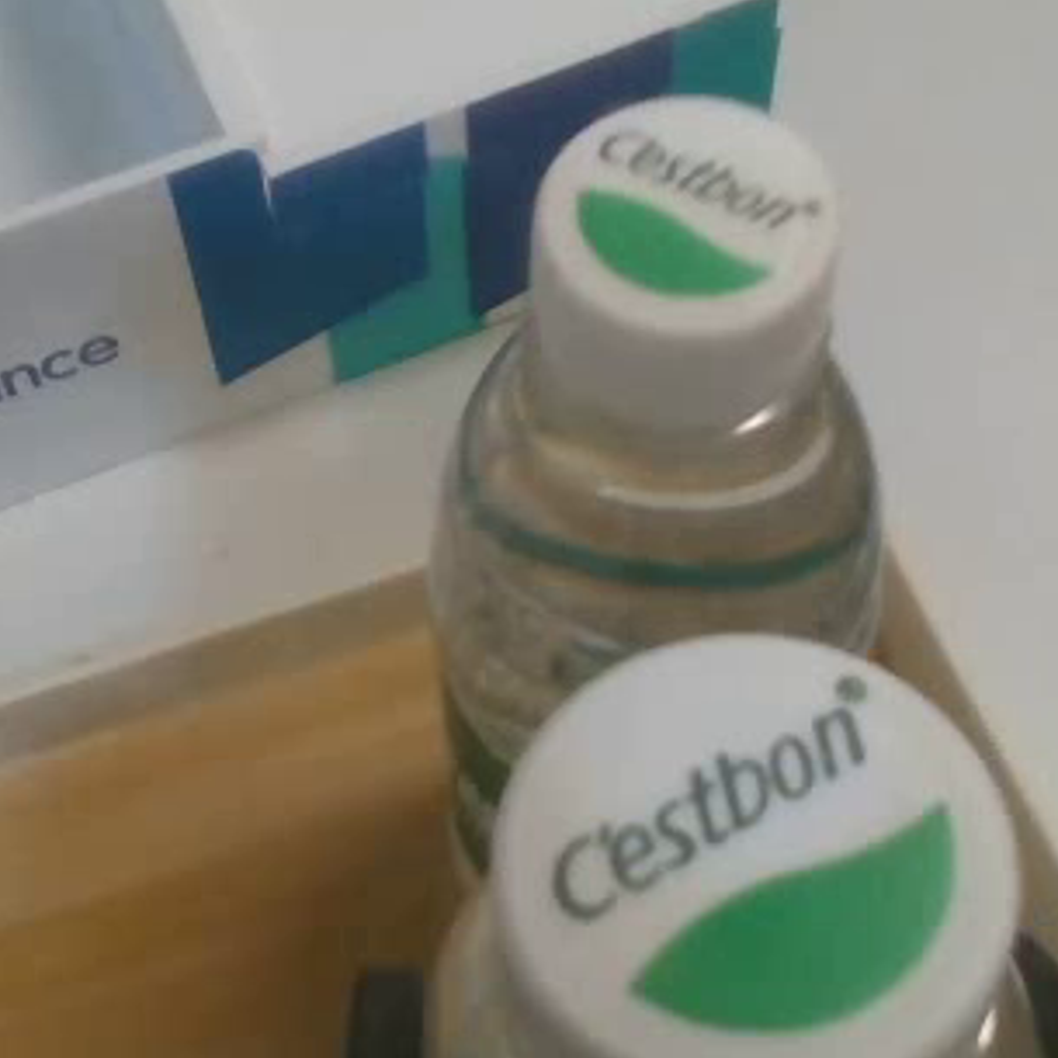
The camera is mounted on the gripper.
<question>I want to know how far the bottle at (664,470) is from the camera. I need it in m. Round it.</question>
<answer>0.23</answer>
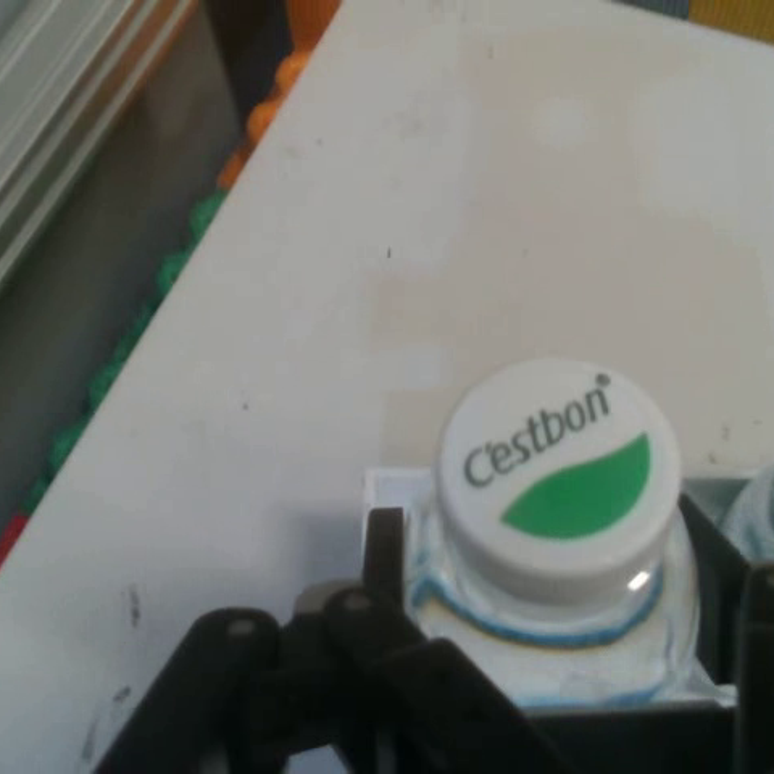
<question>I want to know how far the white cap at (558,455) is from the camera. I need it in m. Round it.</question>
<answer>0.14</answer>
